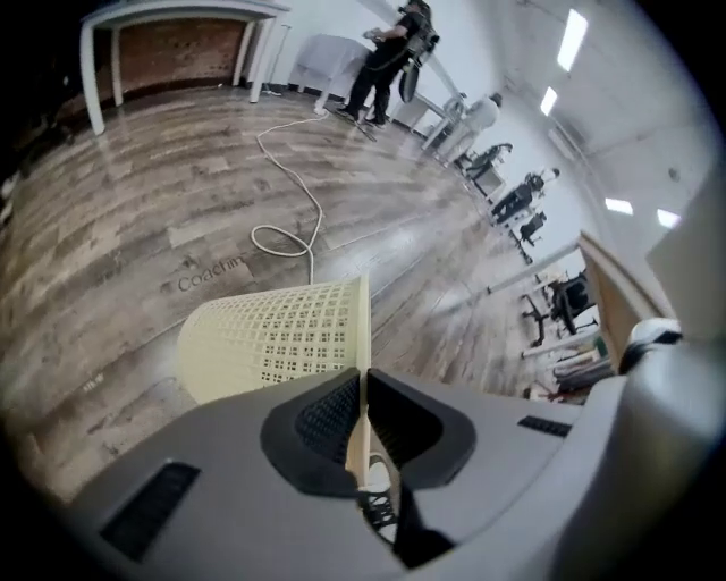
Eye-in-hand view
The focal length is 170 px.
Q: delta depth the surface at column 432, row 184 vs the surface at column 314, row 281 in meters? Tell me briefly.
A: That's about 1.041 m.
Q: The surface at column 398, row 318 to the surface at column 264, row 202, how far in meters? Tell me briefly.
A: 0.585 m
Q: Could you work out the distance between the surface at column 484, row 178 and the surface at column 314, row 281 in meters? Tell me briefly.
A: The distance is about 6.092 m.
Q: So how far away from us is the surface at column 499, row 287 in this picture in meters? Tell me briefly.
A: The camera is 1.027 m from the surface at column 499, row 287.
